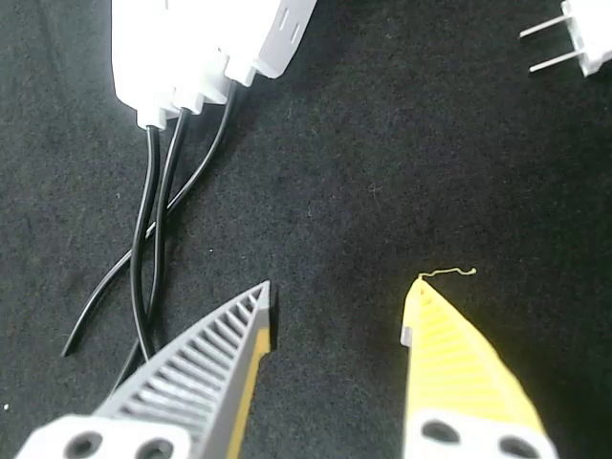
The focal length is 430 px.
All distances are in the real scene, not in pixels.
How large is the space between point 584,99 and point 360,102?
0.075 m

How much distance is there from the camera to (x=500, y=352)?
138 mm

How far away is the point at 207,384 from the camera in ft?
0.290

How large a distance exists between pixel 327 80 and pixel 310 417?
12.6 centimetres

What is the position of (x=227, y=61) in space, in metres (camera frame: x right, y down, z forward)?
(-0.026, -0.063, 0.168)

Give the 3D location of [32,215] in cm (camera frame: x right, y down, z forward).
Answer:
(-12.3, -0.4, 20.5)

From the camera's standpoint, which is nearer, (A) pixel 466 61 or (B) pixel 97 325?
(A) pixel 466 61

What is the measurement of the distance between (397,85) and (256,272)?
0.289 ft

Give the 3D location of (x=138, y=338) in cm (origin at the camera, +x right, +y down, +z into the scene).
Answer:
(-6.3, 4.6, 17.6)

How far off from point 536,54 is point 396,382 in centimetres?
12.2

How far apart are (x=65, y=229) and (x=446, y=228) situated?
164 mm

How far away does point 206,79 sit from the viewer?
0.167 metres

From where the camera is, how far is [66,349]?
18.5cm

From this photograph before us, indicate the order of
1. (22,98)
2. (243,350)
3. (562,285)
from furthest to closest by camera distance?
(22,98) > (562,285) > (243,350)

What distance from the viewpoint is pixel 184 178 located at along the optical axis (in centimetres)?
18.3

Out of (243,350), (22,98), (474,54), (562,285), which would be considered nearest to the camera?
(243,350)

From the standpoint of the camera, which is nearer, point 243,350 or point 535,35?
point 243,350

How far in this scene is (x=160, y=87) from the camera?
0.552ft

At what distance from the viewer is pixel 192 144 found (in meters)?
0.185

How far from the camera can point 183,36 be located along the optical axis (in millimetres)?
163

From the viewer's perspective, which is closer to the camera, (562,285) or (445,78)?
(562,285)

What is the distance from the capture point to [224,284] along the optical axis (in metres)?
0.170

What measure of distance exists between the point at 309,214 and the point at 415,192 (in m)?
0.039
